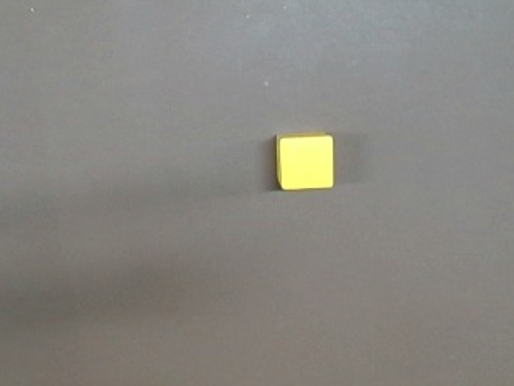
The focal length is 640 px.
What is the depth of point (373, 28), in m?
0.632
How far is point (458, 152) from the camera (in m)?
0.651
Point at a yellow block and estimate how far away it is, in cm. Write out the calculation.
Position in the image: (303, 155)
Edges: (277, 161), (333, 161)
Span in the image = 333 - 277 = 56 px
Real span ≈ 5.3 cm
Depth = focal length × real span / span in the image = 640 × 5.3 / 56 = 60.6 cm
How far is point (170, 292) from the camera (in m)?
0.681
